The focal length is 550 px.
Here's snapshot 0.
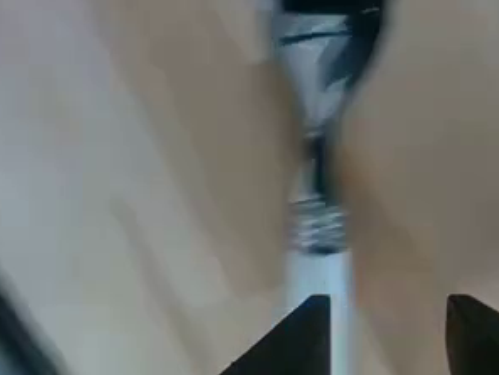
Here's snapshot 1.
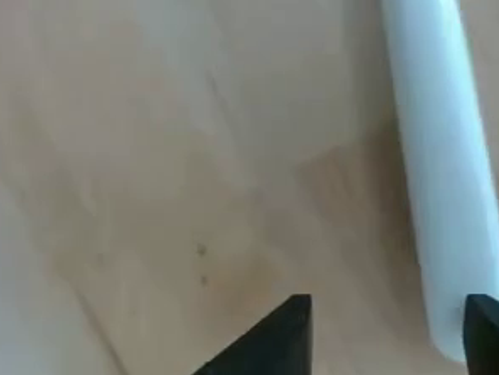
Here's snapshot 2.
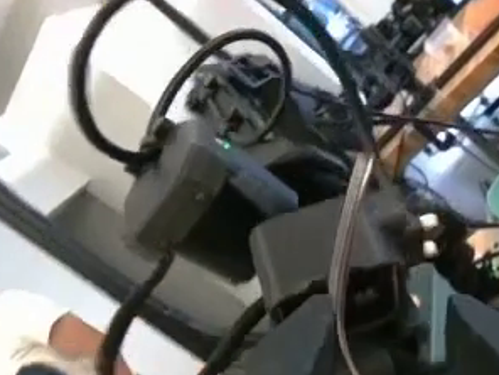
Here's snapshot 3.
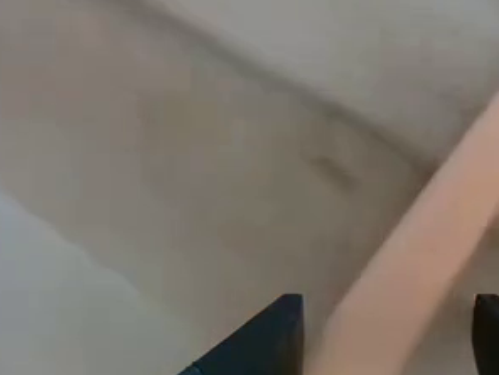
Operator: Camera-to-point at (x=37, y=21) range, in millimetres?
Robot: Roughly 129 mm
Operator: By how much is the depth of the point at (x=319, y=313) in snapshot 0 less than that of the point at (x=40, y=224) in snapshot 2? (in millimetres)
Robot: 708 mm
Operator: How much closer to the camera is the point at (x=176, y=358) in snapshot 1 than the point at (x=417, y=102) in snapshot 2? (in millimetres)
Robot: 1574 mm
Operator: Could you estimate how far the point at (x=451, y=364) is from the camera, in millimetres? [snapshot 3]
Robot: Roughly 110 mm
